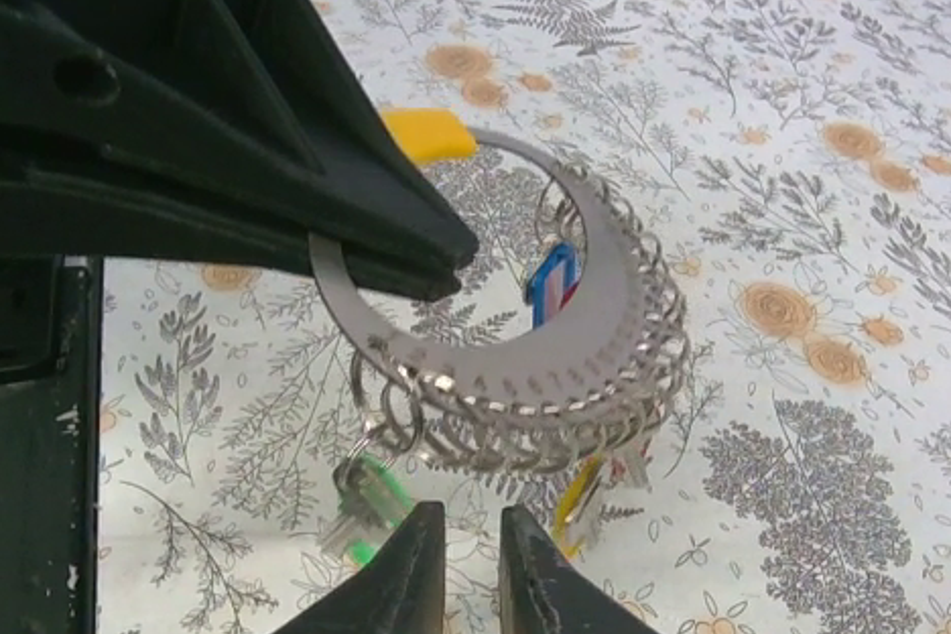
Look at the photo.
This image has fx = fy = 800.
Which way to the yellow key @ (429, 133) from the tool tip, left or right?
Left.

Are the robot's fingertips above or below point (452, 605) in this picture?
Above.

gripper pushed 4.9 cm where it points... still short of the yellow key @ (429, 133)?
Yes.

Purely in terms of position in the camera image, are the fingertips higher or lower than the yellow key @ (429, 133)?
Lower.

